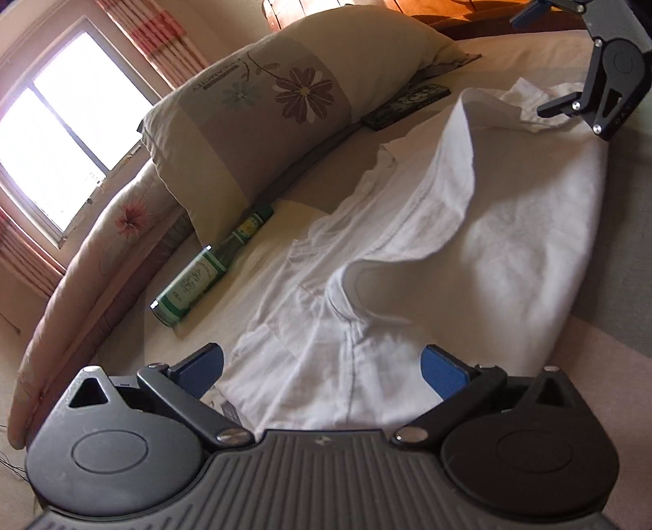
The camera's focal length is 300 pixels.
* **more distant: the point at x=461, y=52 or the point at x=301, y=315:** The point at x=461, y=52
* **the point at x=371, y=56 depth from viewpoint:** 444 millimeters
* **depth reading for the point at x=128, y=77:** 1635 millimeters
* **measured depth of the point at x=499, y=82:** 347 millimeters
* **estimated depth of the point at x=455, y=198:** 241 millimeters
